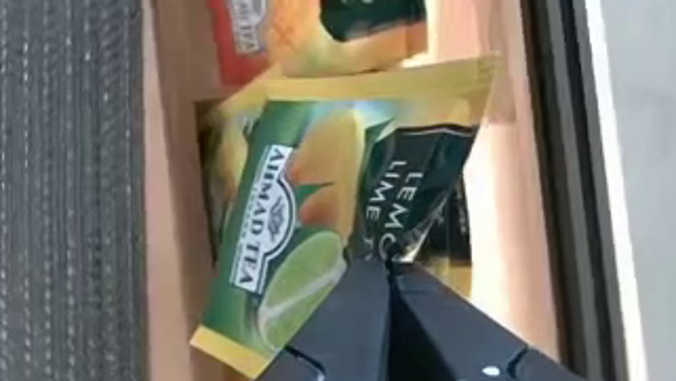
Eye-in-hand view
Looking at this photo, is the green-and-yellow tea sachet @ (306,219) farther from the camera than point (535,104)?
nope
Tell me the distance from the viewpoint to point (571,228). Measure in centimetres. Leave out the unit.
28.6
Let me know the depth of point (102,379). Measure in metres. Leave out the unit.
0.243
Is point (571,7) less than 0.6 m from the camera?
yep
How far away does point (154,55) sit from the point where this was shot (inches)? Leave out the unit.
10.1
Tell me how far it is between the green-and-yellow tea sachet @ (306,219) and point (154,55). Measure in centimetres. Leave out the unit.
12.6
